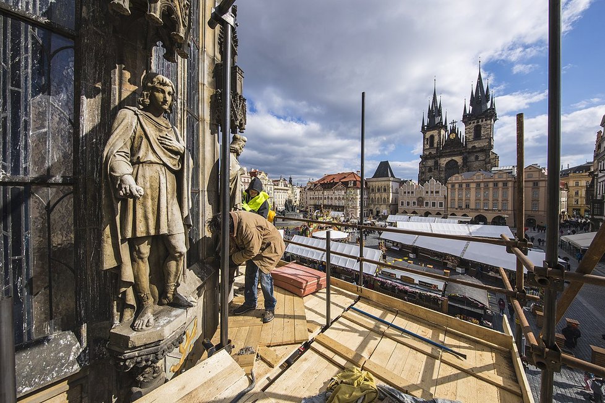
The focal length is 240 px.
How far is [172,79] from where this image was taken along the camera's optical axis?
2.91 metres

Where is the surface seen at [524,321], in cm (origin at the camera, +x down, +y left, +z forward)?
(117, -215, 229)

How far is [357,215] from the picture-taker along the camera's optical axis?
2302 inches

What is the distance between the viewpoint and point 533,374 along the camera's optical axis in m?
7.59

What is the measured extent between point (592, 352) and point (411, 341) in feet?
27.8

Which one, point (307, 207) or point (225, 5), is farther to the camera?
point (307, 207)

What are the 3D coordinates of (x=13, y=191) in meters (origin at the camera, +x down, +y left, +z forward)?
(-0.08, 2.20, 1.79)

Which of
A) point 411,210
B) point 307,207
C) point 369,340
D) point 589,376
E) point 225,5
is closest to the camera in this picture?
point 225,5

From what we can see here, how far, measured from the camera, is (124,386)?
2.20 metres

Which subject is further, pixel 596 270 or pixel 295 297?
pixel 596 270

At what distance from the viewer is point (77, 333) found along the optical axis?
6.76 ft

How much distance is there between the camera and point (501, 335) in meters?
3.06

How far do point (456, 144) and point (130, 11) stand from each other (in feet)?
241

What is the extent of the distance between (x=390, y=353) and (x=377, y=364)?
0.39m

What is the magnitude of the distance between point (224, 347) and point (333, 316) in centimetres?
181

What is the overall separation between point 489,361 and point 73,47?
5381 millimetres

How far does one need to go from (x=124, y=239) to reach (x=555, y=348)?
350 centimetres

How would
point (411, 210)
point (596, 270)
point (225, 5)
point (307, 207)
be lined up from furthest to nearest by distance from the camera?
point (307, 207) → point (411, 210) → point (596, 270) → point (225, 5)

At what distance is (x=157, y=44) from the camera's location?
8.83 feet

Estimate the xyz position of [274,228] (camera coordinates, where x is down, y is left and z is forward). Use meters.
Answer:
(0.45, 0.47, 3.94)

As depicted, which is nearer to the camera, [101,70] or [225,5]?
[101,70]

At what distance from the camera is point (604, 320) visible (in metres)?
11.4

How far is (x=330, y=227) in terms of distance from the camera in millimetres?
29219
